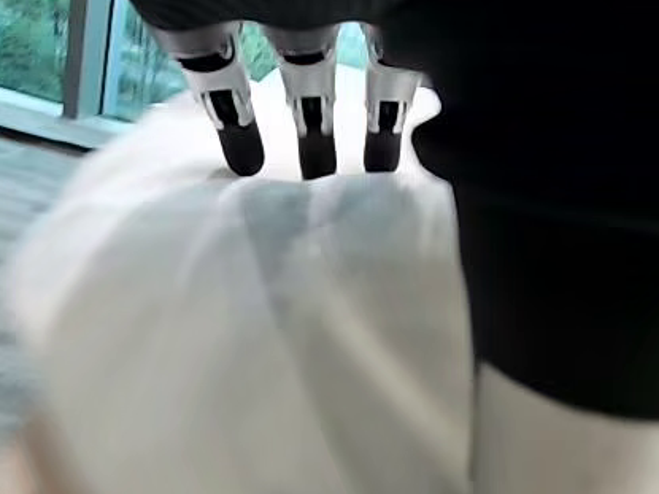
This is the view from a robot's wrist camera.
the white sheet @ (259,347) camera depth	4.5in
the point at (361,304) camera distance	4.5in
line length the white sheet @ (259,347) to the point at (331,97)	2.9in
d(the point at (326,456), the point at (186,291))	2.1in
